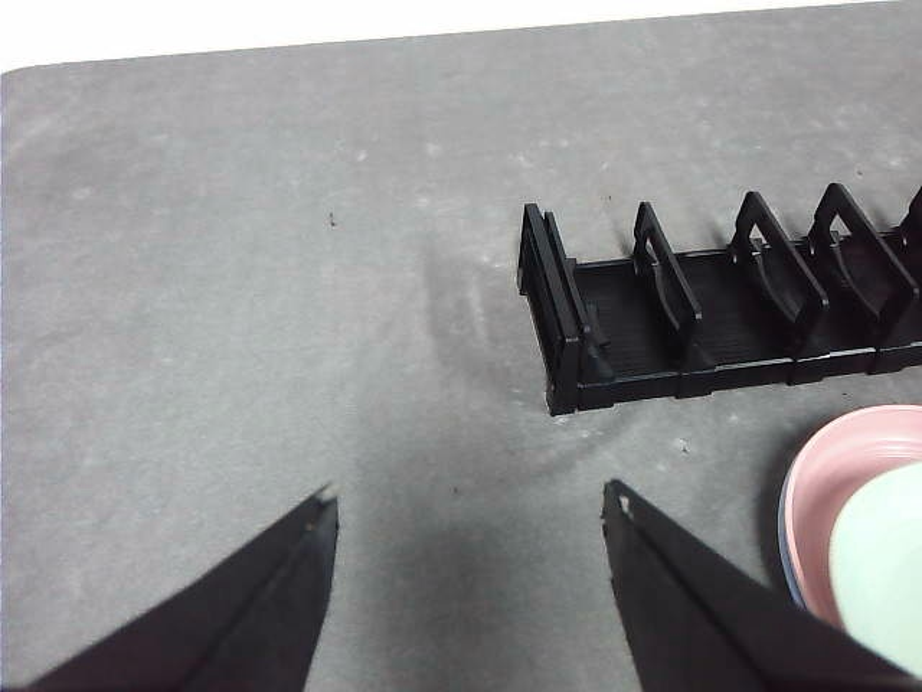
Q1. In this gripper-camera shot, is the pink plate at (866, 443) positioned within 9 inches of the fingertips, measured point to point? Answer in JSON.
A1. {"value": false}

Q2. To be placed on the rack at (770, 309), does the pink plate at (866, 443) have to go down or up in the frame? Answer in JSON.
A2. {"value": "up"}

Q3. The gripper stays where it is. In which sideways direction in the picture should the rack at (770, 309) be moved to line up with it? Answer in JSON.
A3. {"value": "left"}

